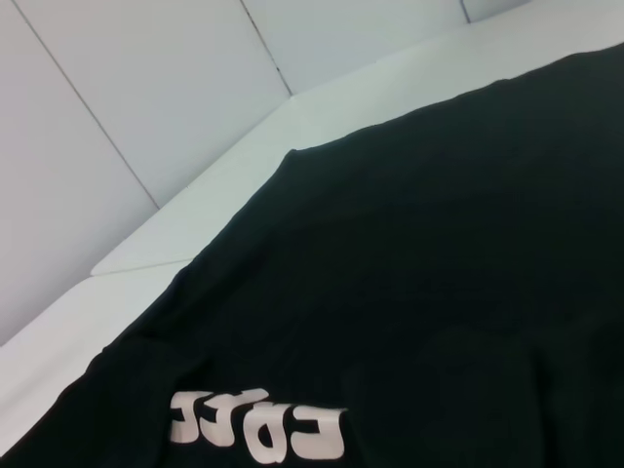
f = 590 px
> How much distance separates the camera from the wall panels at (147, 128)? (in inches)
39.1
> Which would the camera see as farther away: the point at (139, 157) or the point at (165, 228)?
point at (139, 157)
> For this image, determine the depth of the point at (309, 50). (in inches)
44.9
